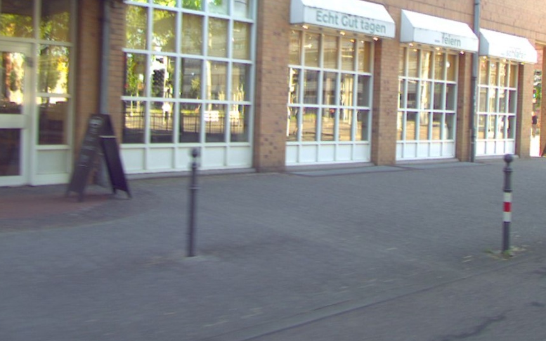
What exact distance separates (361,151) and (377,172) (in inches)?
79.1

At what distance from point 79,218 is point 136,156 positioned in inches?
148

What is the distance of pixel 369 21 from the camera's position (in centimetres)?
1389

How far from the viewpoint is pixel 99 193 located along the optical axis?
9.07 meters

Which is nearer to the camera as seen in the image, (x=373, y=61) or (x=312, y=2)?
(x=312, y=2)

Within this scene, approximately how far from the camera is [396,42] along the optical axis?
1529 cm

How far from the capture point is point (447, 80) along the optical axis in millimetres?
17357

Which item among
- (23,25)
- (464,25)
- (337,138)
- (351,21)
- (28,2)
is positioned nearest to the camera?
(28,2)

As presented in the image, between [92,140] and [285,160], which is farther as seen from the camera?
[285,160]

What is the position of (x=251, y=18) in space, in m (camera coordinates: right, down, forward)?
(-0.42, -2.89, 12.23)

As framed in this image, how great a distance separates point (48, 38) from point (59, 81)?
0.98 m

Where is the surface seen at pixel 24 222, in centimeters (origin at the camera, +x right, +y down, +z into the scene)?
(-270, 54, 679)

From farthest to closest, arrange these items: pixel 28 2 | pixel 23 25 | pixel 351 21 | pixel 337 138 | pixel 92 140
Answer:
pixel 337 138
pixel 351 21
pixel 23 25
pixel 28 2
pixel 92 140

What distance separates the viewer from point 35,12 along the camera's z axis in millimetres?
9302

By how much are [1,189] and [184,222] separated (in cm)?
349

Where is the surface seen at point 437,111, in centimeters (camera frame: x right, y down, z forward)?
(475, -166, 1829)

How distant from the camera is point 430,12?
16130 millimetres

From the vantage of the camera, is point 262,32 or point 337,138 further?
point 337,138

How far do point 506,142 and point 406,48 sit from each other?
6123mm

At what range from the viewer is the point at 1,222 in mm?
6799

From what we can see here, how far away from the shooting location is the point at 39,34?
1144 cm

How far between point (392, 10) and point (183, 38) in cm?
605

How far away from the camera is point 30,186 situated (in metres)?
9.39
